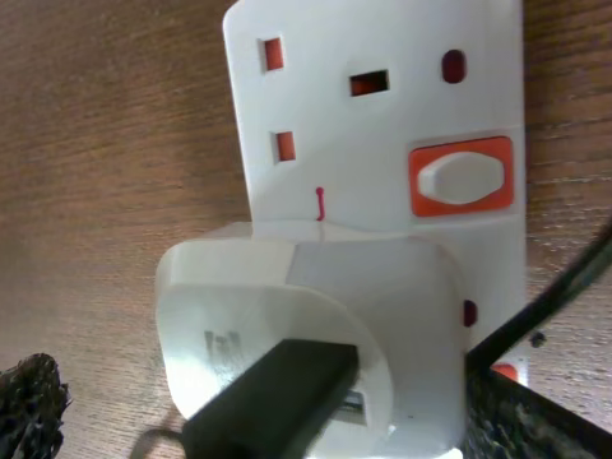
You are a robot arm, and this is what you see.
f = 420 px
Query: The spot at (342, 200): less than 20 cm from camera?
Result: Yes
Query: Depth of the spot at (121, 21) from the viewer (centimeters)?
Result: Roughly 14.2 cm
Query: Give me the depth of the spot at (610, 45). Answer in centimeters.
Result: Roughly 10.2 cm
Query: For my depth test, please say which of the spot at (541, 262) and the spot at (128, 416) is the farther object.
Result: The spot at (128, 416)
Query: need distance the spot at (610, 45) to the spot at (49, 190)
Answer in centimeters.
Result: Roughly 20.0 cm
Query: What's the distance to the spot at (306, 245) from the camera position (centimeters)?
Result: Roughly 8.2 cm
